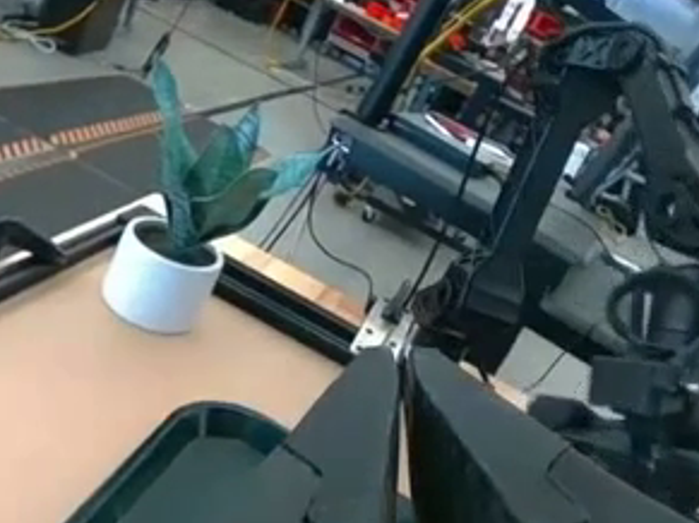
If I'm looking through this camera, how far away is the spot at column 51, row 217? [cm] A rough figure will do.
approx. 242 cm
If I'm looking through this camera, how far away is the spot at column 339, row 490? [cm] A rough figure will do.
approx. 7 cm
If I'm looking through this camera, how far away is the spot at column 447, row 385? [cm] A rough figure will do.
approx. 9 cm
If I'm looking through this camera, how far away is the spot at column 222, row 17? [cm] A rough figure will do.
approx. 519 cm
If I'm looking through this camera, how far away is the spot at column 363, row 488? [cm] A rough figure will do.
approx. 7 cm
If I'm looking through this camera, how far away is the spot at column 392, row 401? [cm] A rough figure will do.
approx. 9 cm
